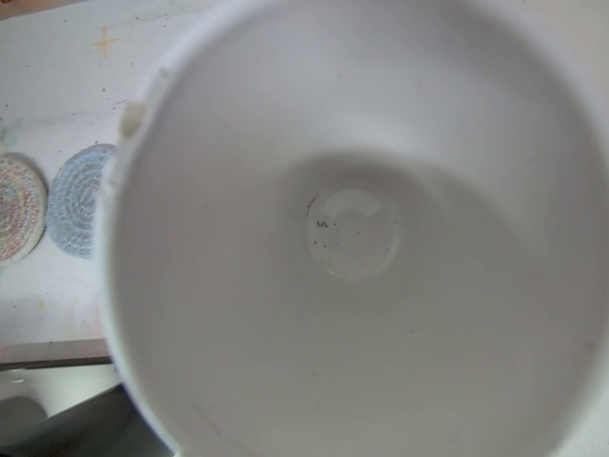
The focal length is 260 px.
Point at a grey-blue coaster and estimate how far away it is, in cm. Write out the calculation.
Pixel: (73, 192)
Edge pixels: (64, 251), (87, 148)
Size in pixels = √((87 - 64)² + (251 - 148)²) = 106 px
Physical size ≈ 10.2 cm
Depth = focal length × physical size / size in pixels = 260 × 10.2 / 106 = 25.0 cm
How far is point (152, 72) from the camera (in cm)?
26.9
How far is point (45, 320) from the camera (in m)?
0.262
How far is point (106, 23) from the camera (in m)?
0.280
